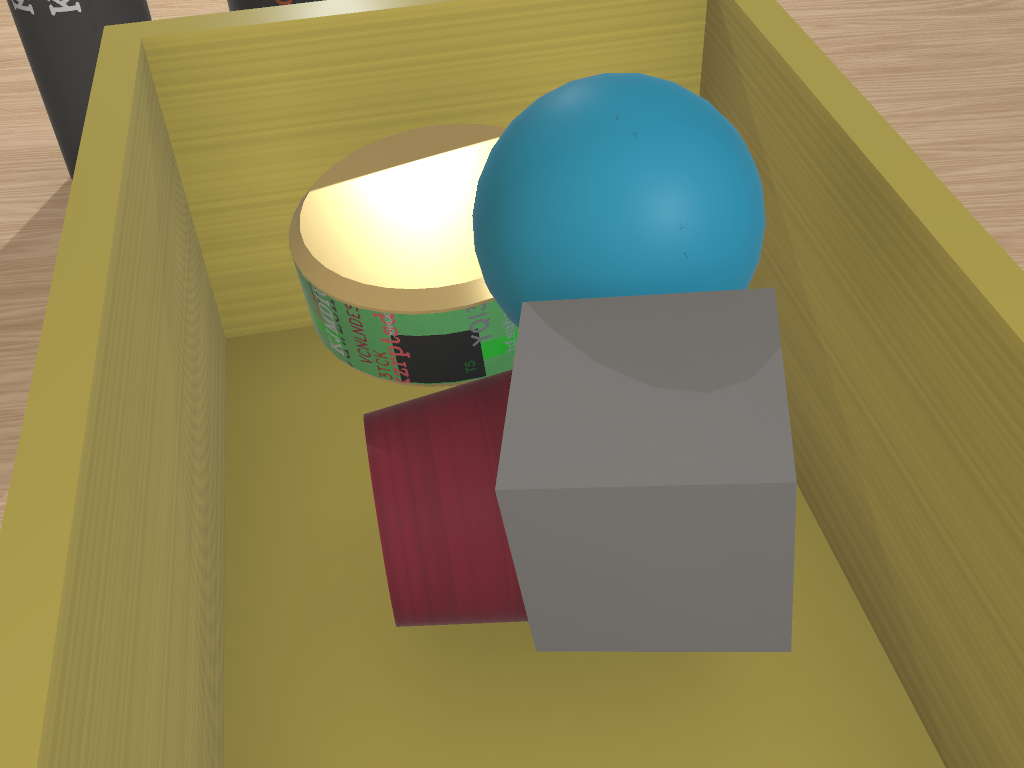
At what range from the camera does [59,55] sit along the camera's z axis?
0.439m

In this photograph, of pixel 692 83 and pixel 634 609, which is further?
pixel 692 83

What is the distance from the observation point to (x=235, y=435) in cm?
36.6

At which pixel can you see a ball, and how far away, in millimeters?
(617,196), 219 millimeters

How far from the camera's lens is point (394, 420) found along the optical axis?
0.271 m

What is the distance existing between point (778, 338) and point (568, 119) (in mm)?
65

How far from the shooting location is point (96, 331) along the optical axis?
222mm

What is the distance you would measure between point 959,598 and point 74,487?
19.0 centimetres

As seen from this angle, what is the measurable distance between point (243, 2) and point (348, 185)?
0.127 m

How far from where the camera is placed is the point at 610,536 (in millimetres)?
192

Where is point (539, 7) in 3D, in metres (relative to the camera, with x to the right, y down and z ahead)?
(0.009, -0.118, 0.343)

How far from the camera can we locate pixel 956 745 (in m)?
0.262

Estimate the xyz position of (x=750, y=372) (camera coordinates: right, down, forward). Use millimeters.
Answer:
(43, -2, 197)

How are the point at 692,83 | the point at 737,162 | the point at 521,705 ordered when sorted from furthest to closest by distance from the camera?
the point at 692,83, the point at 521,705, the point at 737,162

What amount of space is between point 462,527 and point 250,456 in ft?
0.417

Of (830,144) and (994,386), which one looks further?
(830,144)

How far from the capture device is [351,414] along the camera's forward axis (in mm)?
371

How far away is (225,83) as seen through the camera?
1.114 feet
